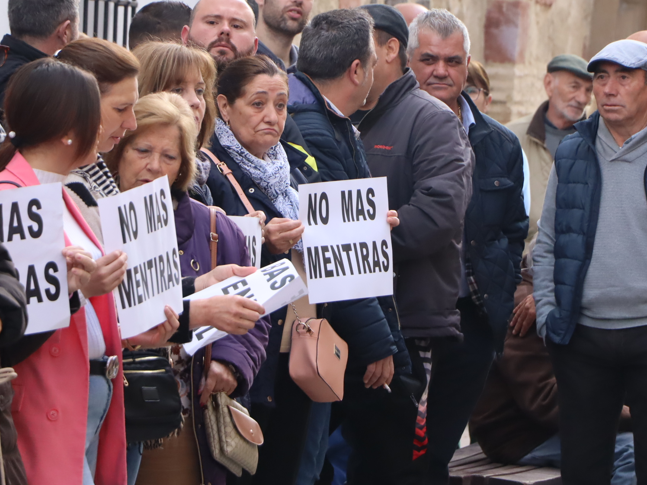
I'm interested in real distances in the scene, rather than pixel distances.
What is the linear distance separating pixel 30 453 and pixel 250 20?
4.04 m

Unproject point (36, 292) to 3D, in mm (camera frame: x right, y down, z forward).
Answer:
(-614, 108, 5584)

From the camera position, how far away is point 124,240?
20.0ft

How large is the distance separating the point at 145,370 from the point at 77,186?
52cm

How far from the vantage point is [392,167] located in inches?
357

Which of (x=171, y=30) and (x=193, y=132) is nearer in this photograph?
(x=193, y=132)

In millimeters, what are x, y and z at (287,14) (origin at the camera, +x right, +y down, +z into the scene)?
(-143, -914, 10418)

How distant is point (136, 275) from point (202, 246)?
87 cm

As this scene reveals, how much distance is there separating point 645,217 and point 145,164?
252cm

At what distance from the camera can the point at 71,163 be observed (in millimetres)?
6079

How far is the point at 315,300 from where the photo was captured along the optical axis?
7.86 meters

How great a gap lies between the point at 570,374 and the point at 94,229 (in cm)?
301

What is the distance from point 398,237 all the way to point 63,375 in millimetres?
3031

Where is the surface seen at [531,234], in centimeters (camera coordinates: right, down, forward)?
(96, -3, 1200)

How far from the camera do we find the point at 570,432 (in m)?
8.89

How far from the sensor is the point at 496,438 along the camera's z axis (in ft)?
32.2

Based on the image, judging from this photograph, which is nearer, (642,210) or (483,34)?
(642,210)

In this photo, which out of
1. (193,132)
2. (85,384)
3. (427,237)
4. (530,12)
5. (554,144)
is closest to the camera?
(85,384)

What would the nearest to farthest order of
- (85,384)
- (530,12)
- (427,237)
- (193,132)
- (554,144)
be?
(85,384) → (193,132) → (427,237) → (554,144) → (530,12)

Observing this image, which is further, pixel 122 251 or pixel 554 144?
pixel 554 144

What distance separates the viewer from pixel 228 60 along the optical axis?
30.0 feet

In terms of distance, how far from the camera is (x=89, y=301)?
20.1ft

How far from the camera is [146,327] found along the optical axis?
20.4 ft
